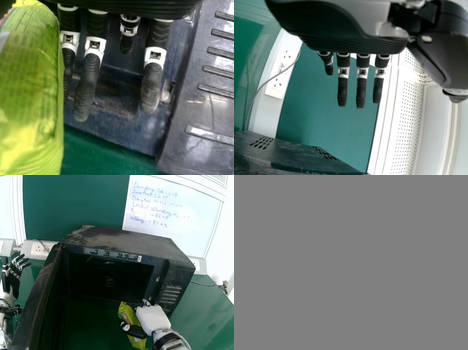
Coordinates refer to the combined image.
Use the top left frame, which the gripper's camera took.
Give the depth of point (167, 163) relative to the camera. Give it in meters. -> 0.202 m
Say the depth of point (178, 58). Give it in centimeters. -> 21.6 cm
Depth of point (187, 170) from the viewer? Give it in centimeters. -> 19.7 cm
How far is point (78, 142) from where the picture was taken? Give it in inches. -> 9.9 in
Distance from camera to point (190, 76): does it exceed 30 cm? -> no
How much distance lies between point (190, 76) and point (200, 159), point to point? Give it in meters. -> 0.082 m
